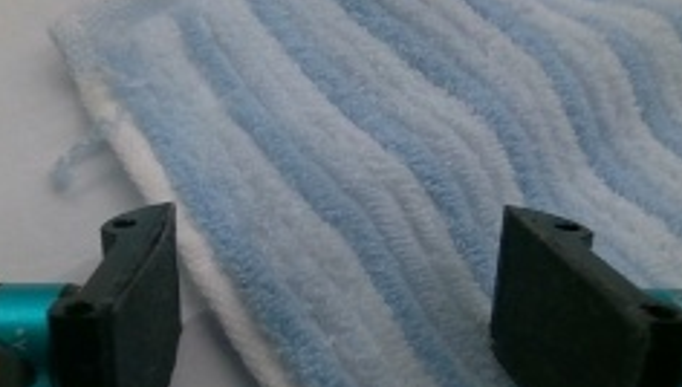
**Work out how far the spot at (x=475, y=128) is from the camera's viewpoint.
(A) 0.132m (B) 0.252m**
A

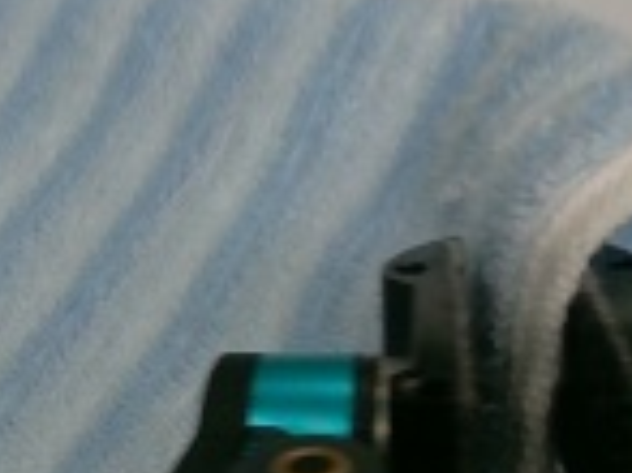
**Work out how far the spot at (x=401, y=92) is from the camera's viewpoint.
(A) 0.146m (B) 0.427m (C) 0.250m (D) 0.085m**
A

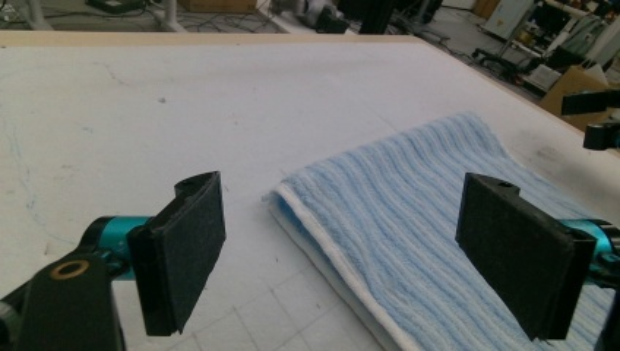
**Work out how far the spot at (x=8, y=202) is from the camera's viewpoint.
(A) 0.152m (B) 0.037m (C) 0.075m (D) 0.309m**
A

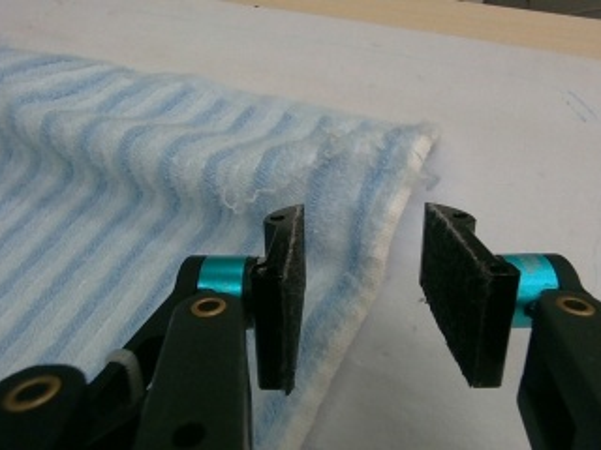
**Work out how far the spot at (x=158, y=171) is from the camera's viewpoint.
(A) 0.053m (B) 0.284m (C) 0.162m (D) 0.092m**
C

